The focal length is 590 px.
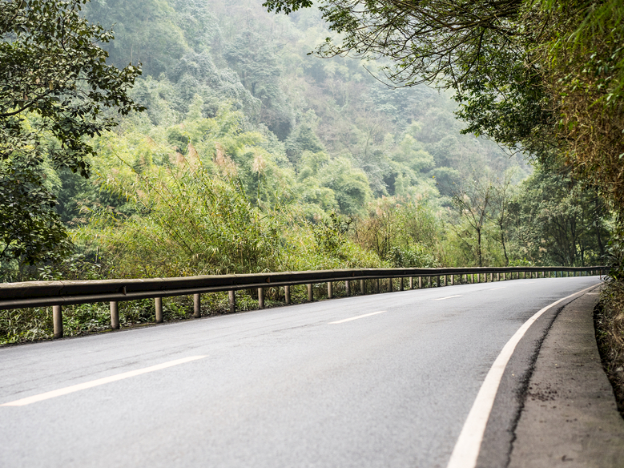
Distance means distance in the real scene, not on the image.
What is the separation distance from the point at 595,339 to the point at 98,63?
12.4 meters

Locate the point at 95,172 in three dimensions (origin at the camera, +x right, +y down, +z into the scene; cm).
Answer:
(-1428, -405, 3851)

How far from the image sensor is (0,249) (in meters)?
15.7

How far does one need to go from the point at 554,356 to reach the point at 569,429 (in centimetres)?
290

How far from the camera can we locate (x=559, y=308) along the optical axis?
12.7 metres

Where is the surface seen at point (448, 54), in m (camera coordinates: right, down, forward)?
(2.69, -3.55, 11.92)

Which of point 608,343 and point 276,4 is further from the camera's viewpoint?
point 276,4

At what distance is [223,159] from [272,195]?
2.02 metres

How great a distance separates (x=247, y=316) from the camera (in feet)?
40.0

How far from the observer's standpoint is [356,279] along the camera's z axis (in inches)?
786

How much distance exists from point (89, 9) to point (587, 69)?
7217 centimetres

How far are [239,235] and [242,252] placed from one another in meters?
0.53

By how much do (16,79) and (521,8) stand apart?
11216mm

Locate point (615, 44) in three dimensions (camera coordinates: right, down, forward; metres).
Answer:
(2.91, -1.82, 5.85)

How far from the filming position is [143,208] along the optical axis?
52.6ft

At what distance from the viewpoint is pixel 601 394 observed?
4804 mm

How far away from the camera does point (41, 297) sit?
9.34m

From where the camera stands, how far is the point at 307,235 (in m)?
20.2

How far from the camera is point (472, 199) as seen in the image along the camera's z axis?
163 ft

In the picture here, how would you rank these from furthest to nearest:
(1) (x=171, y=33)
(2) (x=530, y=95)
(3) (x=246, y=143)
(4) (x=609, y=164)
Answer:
(1) (x=171, y=33)
(3) (x=246, y=143)
(2) (x=530, y=95)
(4) (x=609, y=164)

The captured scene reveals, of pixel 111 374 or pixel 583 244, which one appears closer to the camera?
pixel 111 374

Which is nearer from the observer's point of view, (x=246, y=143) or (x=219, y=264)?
(x=219, y=264)

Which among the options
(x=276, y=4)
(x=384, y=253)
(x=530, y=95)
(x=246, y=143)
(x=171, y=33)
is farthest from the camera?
(x=171, y=33)
